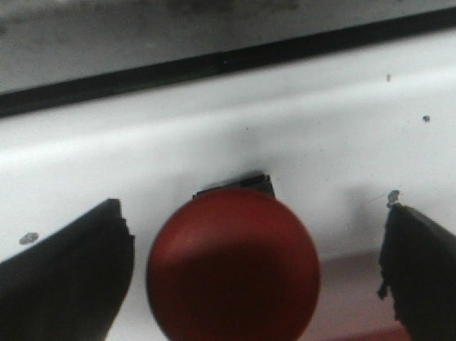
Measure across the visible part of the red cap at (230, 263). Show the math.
Real size ~ 3.9 cm
Edges: (147, 263), (319, 263)
Size in the image = 319 - 147 = 172 px
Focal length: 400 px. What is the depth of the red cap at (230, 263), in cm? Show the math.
Depth = focal length * real size / size in the image = 400 * 3.9 / 172 = 9.1 cm
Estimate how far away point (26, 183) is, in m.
0.167
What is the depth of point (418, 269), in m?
0.092
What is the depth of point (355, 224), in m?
0.163
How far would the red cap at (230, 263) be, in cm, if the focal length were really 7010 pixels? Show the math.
Depth = focal length * real size / size in the image = 7010 * 3.9 / 172 = 158.9 cm
